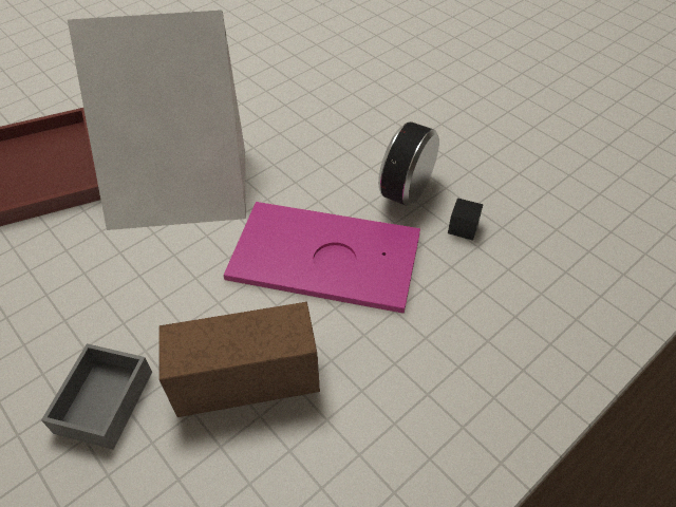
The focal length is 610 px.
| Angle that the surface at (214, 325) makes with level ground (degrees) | 0 |
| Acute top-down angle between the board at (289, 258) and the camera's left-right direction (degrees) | 13 |
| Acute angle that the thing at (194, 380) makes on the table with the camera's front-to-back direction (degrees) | 80 |
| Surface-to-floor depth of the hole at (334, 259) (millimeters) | 4 |
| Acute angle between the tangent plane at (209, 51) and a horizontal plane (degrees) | 58 |
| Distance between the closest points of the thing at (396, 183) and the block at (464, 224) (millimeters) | 43 |
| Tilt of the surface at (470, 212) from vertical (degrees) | 90 |
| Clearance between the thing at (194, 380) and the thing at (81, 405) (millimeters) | 21 |
